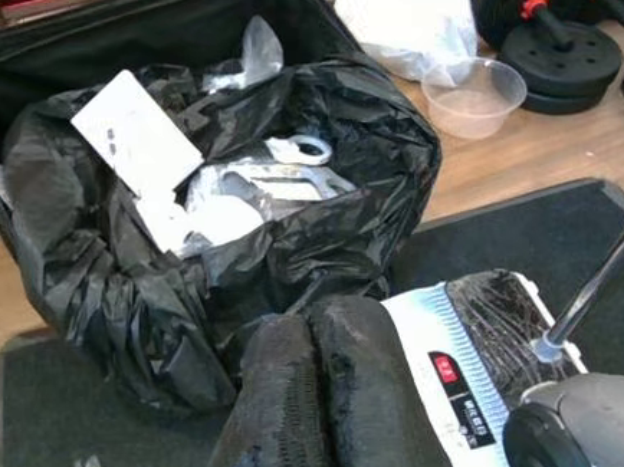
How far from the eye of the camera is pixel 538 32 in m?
1.074

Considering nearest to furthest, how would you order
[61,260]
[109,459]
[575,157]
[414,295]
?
[61,260] → [109,459] → [414,295] → [575,157]

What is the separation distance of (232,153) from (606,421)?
0.573 metres

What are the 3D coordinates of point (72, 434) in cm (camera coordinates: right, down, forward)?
(-28.5, 24.0, 68.3)

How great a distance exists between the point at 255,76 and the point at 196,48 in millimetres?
101

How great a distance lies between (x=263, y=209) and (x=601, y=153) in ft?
1.969

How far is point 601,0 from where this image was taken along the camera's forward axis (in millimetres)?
1086

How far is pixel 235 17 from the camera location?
818 millimetres

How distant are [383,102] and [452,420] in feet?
1.252

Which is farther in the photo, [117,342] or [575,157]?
[575,157]

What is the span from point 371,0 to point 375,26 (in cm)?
4.6

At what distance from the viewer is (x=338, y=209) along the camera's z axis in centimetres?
66.9

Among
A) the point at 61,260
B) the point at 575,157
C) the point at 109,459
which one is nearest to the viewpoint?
the point at 61,260

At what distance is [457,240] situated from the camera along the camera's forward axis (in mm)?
861

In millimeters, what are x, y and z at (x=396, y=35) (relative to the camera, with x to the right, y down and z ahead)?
(152, -359, 1068)

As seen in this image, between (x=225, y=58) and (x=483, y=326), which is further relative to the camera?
(x=225, y=58)

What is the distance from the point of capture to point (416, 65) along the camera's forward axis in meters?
1.077

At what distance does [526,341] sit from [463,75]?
21.97 inches

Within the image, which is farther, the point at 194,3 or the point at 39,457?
the point at 194,3

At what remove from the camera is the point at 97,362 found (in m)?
0.586

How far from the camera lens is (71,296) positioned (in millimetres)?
560

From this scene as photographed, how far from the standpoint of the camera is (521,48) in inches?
41.66

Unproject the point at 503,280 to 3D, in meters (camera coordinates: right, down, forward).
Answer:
(0.238, 0.059, 0.742)
